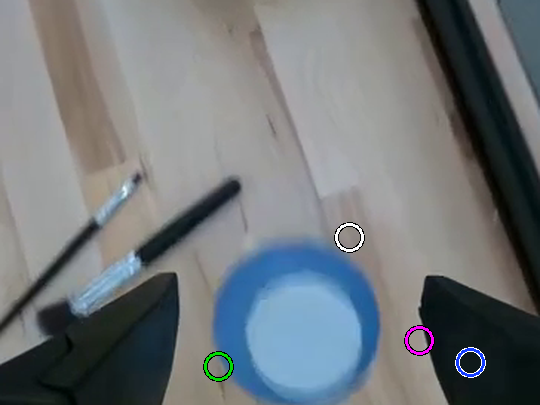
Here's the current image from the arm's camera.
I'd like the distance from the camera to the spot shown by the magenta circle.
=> ~27.1 cm.
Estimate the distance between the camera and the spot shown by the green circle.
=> ~26.9 cm.
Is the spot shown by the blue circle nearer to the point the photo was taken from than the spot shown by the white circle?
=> Yes.
